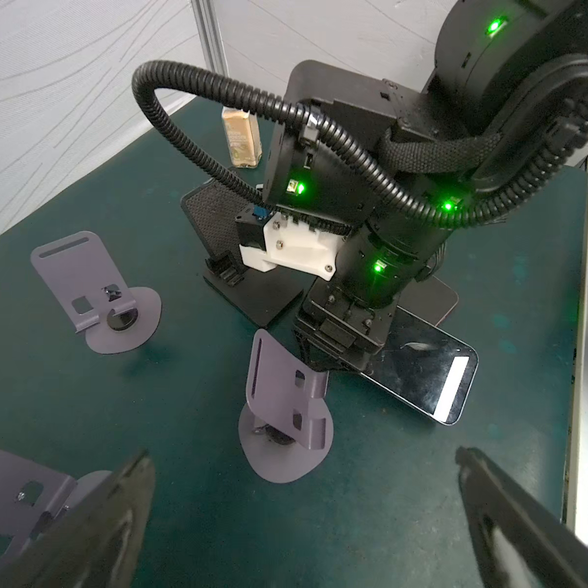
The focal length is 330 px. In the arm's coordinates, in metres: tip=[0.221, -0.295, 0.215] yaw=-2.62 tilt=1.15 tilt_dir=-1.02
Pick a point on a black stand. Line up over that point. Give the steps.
Black stand: pixel (252, 300)
Spot straight below the gripper: (317, 533)
Error right in the picture ~ -0.067 m
Error up in the picture ~ 0.204 m
Picture right, in the arm's axes = (cos(yaw), sin(yaw)) = (cos(-2.62), sin(-2.62)) = (-0.867, -0.498)
Picture up, in the arm's axes = (-sin(yaw), cos(yaw)) = (0.498, -0.867)
Move = error right * picture right + error up * picture up = -0.067 * (-0.867, -0.498) + 0.204 * (0.498, -0.867) = (0.160, -0.144) m
Goal = tip + move = (0.221, -0.295) + (0.160, -0.144) = (0.381, -0.439) m
Distance to move = sqrt(0.160**2 + (-0.144)**2) = 0.215 m
Lined up already (within 0.02 m)? 0.215 >= 0.02, so no
